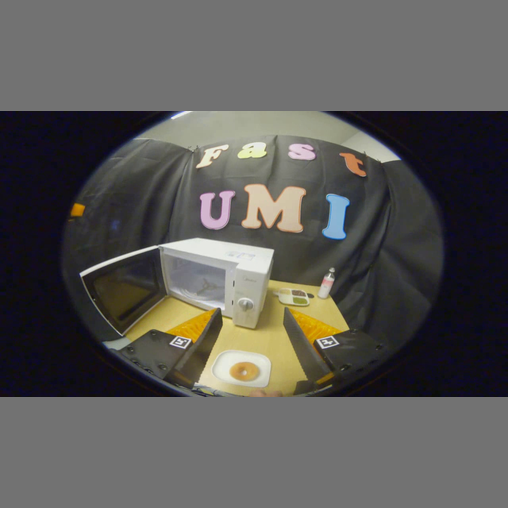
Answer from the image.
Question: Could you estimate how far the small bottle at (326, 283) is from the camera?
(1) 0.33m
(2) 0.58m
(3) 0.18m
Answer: (2) 0.58m

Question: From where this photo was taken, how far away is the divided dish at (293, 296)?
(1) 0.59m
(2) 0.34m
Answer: (1) 0.59m

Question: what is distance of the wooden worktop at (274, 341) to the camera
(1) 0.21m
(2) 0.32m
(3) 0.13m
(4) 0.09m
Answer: (2) 0.32m

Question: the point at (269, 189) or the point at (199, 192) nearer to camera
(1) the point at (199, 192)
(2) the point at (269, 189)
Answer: (2) the point at (269, 189)

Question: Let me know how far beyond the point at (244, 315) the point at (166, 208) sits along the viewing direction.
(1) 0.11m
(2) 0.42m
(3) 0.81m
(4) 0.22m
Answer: (2) 0.42m

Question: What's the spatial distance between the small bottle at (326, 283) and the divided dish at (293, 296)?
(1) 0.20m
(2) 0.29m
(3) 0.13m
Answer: (1) 0.20m

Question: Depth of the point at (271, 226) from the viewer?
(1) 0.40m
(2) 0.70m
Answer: (2) 0.70m

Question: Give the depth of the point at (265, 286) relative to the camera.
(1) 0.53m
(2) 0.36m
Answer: (2) 0.36m

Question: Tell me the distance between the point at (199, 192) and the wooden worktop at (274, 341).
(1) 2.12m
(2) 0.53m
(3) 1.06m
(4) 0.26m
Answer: (3) 1.06m

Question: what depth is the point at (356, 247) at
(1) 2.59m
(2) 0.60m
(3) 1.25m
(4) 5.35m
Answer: (2) 0.60m

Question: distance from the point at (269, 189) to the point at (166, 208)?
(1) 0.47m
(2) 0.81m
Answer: (2) 0.81m

